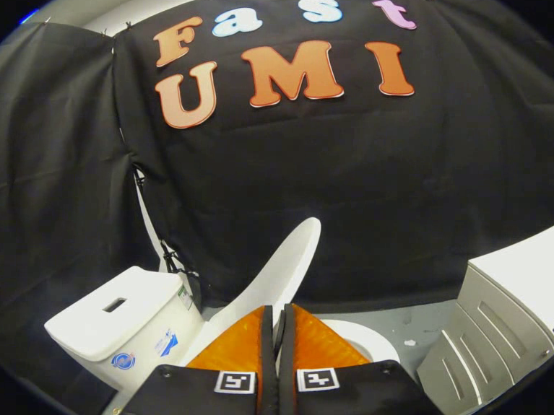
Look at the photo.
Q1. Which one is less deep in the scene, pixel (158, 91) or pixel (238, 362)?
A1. pixel (238, 362)

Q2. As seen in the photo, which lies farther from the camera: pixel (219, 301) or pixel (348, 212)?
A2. pixel (219, 301)

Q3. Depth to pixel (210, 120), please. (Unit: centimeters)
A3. 103.8 centimetres

